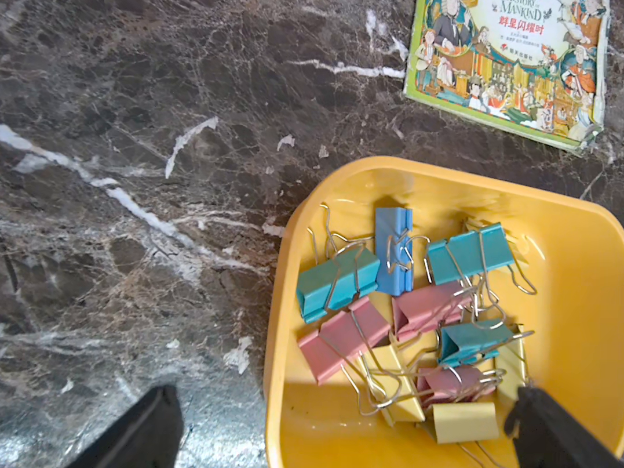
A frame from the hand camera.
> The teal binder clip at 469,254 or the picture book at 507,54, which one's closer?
Pretty sure it's the teal binder clip.
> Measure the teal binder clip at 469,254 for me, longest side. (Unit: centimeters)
Looks like 5.3 cm.
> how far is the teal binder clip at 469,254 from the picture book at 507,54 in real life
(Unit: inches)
Around 6.1 in, point to point.
